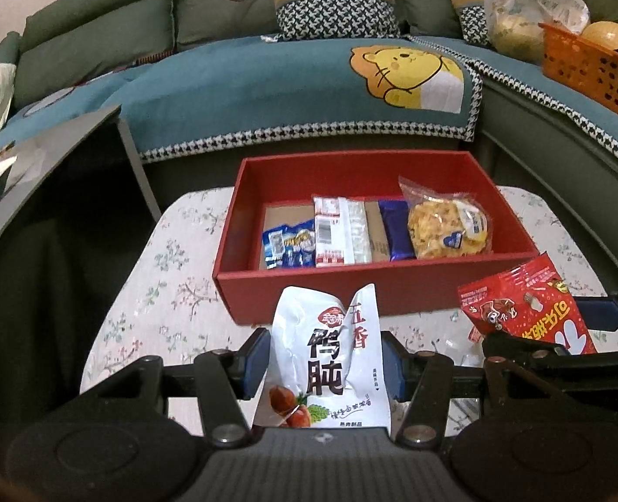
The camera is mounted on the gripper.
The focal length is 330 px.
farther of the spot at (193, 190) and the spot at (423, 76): The spot at (193, 190)
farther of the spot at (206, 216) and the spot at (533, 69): The spot at (533, 69)
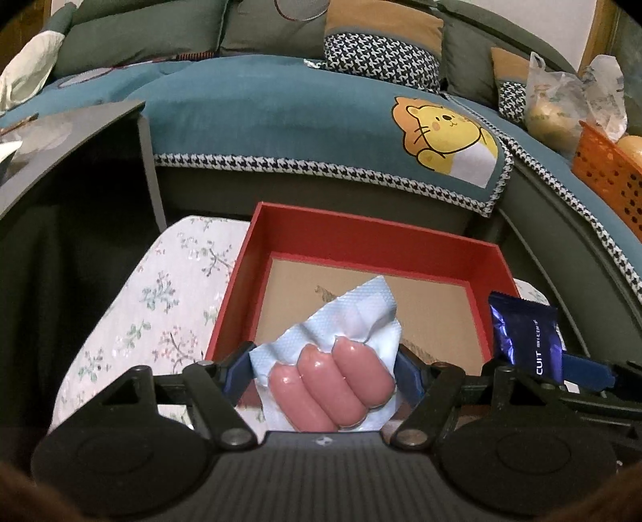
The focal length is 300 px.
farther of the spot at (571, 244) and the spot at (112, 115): The spot at (571, 244)
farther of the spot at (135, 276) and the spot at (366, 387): The spot at (135, 276)
